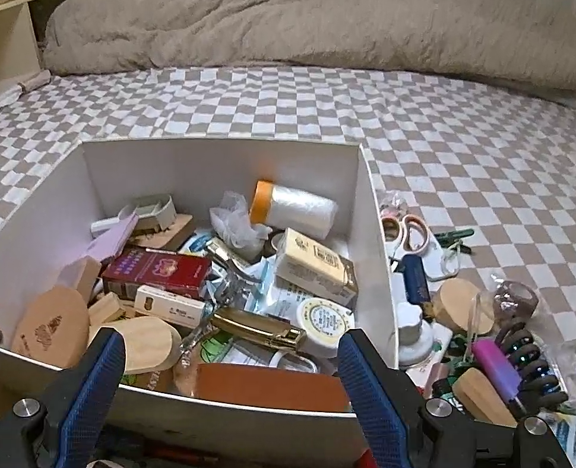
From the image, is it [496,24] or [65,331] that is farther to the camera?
[496,24]

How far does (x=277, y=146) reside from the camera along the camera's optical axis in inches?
13.78

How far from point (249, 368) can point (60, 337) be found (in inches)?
5.97

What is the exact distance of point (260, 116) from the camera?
0.656 m

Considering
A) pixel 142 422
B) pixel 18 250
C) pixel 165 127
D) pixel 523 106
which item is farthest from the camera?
pixel 523 106

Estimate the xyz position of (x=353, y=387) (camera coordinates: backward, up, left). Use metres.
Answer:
(-0.103, -0.046, -0.021)

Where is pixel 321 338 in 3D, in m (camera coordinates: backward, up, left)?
(-0.263, -0.077, -0.026)

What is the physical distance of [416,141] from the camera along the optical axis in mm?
609

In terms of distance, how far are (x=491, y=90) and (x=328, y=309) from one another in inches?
36.03

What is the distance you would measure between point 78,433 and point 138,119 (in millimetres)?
699

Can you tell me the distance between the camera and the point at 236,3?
90.5cm

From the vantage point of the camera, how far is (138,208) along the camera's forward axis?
392mm

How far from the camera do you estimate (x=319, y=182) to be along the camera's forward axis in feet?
1.208

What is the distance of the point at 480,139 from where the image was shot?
631mm

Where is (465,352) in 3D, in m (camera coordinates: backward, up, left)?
(-0.275, -0.098, -0.154)

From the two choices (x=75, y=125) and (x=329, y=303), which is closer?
(x=329, y=303)

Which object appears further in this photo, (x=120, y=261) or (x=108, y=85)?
(x=108, y=85)

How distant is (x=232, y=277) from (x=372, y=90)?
0.648 metres

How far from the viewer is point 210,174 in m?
0.373

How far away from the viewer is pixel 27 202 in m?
0.274

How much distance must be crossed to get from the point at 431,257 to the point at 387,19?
763 mm

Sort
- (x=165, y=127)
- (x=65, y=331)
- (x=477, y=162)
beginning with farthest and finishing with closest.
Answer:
(x=165, y=127) > (x=477, y=162) > (x=65, y=331)

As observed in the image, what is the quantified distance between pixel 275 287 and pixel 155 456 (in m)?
0.170
